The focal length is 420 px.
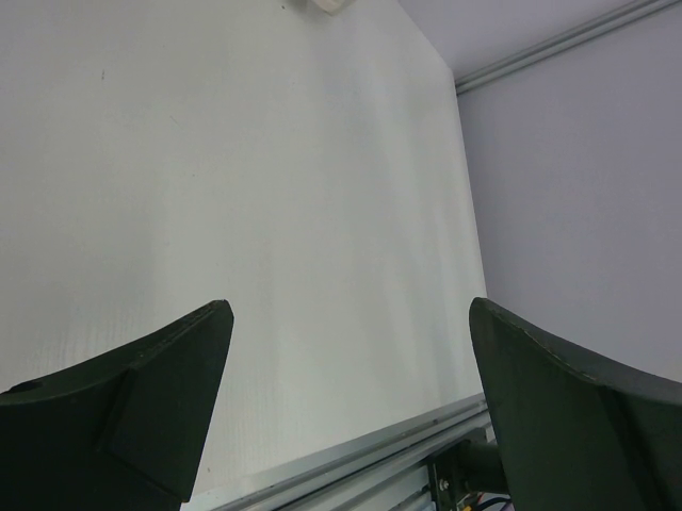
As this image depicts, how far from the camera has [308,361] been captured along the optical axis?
380 millimetres

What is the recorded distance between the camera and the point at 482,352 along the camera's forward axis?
0.445 feet

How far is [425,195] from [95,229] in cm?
52.0

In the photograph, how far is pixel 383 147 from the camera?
0.586 metres

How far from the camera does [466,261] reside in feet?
2.547

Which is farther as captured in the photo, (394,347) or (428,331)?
(428,331)

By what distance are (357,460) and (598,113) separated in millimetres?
805

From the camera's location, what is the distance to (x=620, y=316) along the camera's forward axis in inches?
29.69

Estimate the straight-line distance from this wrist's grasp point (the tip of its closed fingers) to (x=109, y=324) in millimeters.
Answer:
173

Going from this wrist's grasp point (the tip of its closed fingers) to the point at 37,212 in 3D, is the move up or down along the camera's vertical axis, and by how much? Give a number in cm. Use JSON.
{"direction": "up", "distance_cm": 4.3}

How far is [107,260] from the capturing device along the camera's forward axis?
0.251 metres

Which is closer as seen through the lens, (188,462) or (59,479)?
(59,479)

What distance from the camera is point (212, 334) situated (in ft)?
0.425

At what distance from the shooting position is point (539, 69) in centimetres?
90.0

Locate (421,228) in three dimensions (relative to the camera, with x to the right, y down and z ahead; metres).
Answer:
(0.115, -0.043, 0.639)

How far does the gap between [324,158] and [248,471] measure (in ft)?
1.029

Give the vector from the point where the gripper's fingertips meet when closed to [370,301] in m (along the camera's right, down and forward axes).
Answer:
(0.027, 0.034, 0.335)

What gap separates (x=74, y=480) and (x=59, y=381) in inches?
0.73

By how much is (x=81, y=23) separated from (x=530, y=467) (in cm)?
33.7

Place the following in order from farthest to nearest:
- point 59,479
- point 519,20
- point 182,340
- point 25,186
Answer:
point 519,20
point 25,186
point 182,340
point 59,479

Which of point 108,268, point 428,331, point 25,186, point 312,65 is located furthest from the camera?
point 428,331

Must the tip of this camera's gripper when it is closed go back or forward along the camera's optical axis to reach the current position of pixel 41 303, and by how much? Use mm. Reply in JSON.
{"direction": "forward", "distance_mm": 70}

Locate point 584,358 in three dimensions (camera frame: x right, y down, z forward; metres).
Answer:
(0.052, 0.022, 0.089)

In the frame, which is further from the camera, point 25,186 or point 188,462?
point 25,186

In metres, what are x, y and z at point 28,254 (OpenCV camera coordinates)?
(-0.169, -0.001, 0.218)

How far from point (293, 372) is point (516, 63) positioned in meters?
0.875

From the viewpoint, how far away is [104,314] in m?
0.244
